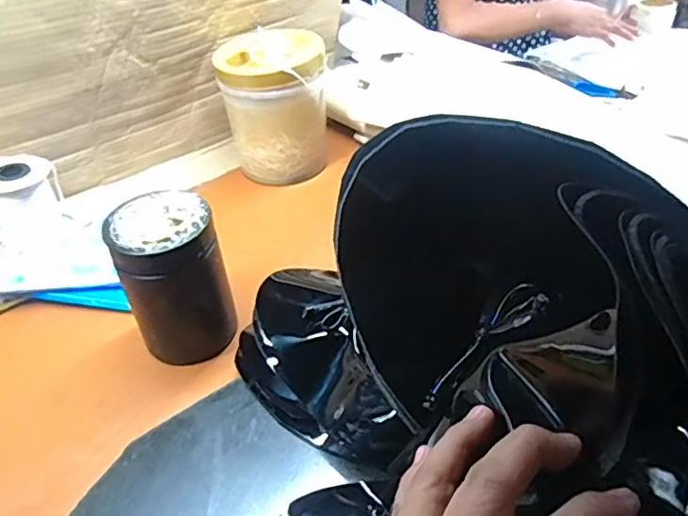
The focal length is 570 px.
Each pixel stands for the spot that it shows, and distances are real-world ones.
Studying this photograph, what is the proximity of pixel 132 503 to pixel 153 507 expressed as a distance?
0.057ft

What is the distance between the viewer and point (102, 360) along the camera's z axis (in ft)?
1.86

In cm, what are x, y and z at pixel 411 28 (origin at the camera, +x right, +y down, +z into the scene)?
(10.0, -33.7, 83.2)

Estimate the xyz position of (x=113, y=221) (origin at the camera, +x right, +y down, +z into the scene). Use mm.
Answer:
(-202, -32, 495)

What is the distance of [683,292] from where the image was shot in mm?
240

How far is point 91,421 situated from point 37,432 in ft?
0.15

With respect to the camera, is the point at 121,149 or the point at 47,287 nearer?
the point at 47,287

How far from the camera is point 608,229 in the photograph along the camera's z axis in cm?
24.2

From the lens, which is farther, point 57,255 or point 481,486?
point 57,255

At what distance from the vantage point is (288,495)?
1.398 ft

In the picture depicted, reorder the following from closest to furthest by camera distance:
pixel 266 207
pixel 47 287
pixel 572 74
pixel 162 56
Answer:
1. pixel 47 287
2. pixel 162 56
3. pixel 266 207
4. pixel 572 74

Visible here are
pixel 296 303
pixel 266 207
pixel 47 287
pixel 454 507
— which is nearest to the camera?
pixel 454 507

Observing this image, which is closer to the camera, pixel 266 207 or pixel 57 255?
pixel 57 255

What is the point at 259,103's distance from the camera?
70.6 cm

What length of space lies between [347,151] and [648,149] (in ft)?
1.39

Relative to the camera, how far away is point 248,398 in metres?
0.49

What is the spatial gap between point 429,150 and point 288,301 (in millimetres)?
236

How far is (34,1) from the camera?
0.57m

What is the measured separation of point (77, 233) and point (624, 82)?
3.292ft

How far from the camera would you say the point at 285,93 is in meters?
0.70

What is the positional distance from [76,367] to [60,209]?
24.8 centimetres

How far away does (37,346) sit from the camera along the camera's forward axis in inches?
22.93

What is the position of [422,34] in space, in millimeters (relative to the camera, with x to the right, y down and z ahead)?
(112, -321, 811)
